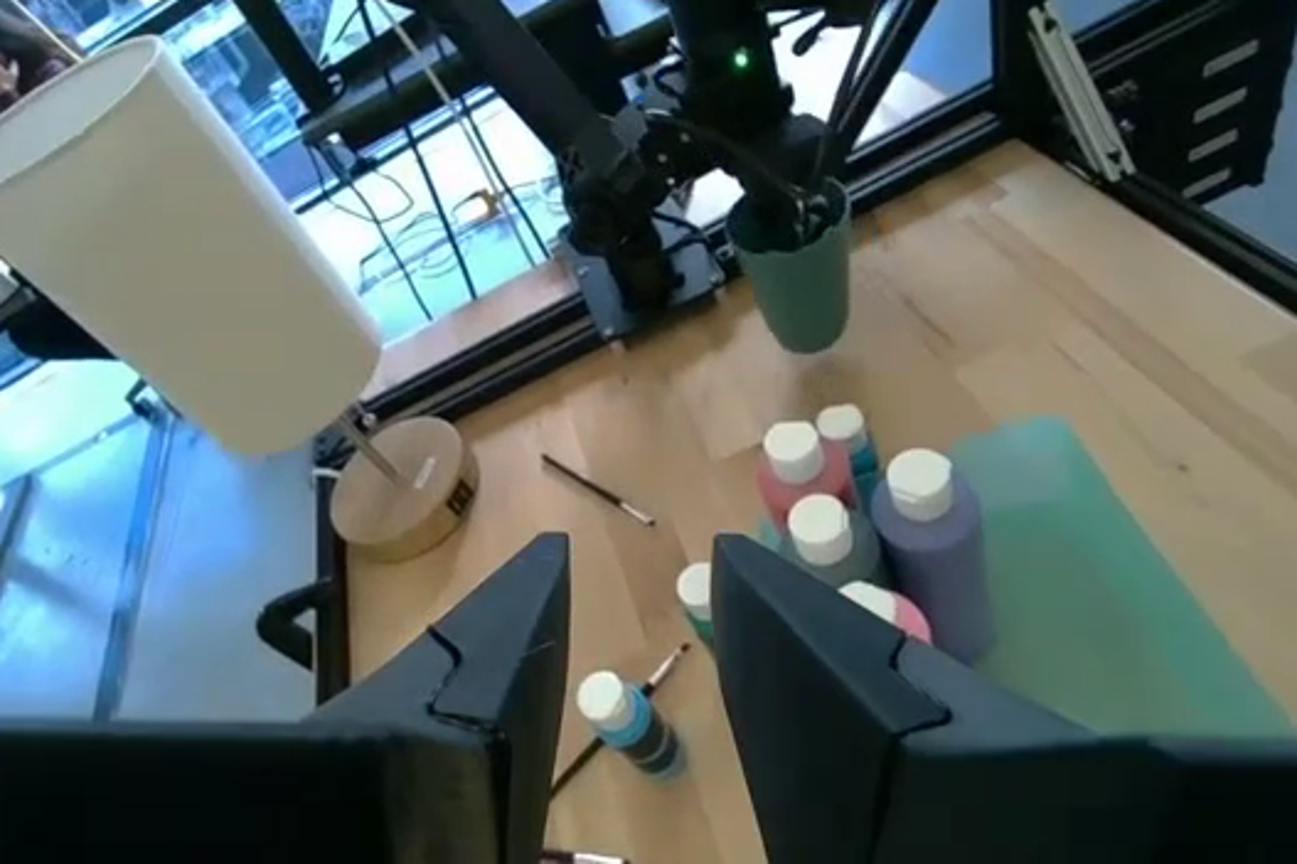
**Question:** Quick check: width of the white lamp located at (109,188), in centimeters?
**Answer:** About 14.5 cm across.

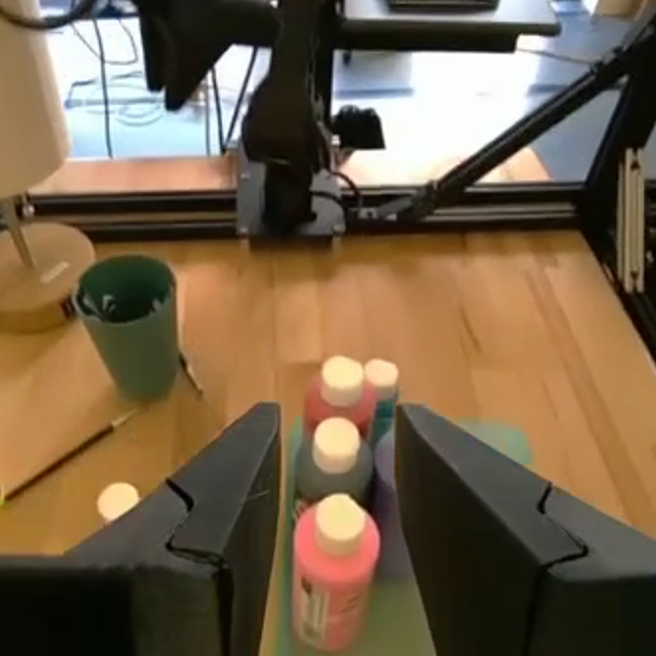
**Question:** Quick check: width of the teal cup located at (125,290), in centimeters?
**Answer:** About 7.0 cm across.

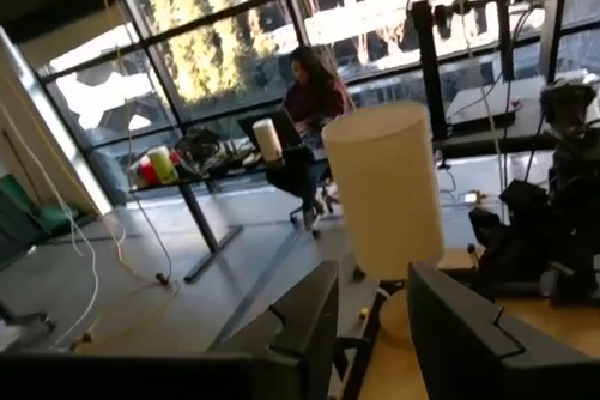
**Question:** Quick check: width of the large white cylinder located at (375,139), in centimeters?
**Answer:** About 14.4 cm across.

